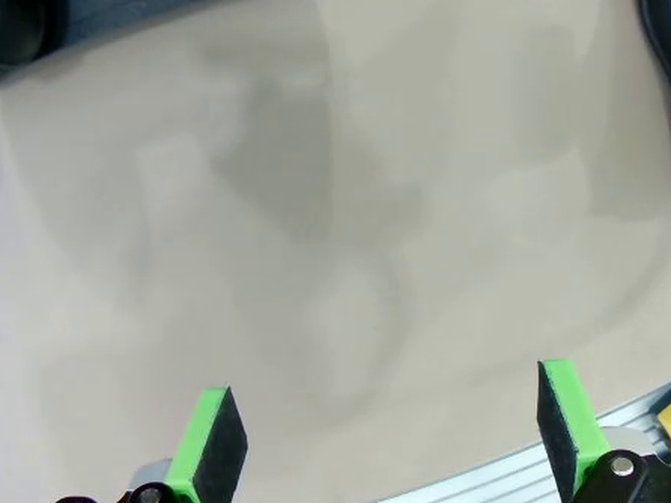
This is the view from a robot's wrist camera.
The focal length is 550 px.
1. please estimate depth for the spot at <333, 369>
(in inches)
15.2 inches
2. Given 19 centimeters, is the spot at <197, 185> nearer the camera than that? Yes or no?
no
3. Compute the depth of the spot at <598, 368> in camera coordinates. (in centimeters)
42.0 centimeters
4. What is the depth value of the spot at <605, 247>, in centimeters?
39.2 centimeters
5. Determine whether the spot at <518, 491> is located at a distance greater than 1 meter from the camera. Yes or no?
no
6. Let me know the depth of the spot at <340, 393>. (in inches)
15.4 inches
